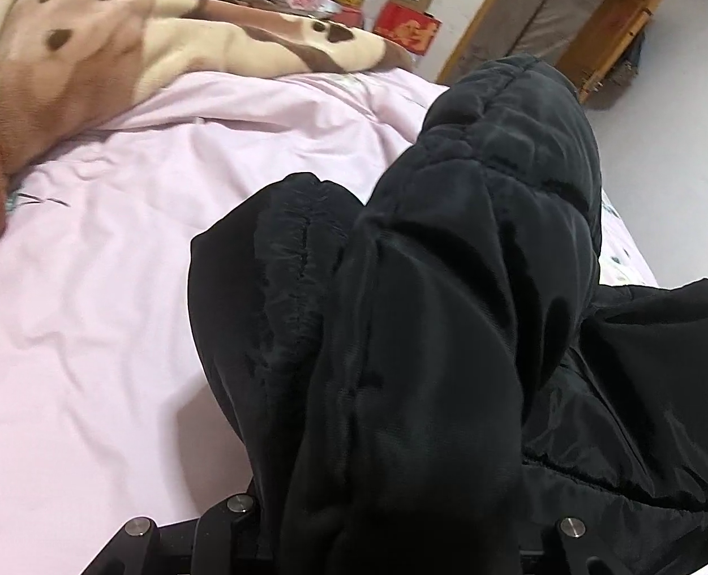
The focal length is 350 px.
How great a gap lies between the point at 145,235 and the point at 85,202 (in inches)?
4.48

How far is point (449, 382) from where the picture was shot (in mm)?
61

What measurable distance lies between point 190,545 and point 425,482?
0.182ft

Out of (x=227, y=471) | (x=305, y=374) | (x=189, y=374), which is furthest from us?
(x=189, y=374)

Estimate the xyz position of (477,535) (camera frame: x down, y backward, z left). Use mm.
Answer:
(41, -45, -21)

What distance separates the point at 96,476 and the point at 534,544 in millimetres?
271

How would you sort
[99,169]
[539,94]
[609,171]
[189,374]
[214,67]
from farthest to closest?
[609,171], [214,67], [99,169], [189,374], [539,94]

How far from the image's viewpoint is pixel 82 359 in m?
0.222

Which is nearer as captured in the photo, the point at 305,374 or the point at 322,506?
the point at 322,506

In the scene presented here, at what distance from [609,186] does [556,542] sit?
7.355ft

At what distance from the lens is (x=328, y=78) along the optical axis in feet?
2.098

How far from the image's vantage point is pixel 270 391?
0.236 ft

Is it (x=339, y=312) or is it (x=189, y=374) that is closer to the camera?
(x=339, y=312)

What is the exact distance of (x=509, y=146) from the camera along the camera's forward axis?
100mm

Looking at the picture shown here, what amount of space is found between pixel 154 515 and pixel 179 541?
0.182 m

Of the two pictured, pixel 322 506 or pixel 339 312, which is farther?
pixel 339 312

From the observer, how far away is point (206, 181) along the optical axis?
37.2 cm

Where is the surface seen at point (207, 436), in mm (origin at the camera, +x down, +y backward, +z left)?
(108, -227, 111)

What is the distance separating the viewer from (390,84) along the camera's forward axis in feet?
2.646

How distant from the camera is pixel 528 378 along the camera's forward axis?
9.0 cm

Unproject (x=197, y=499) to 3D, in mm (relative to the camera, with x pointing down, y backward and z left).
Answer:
(144, -194, 113)

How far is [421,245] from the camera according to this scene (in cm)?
7.9

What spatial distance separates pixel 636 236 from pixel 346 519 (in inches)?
77.87
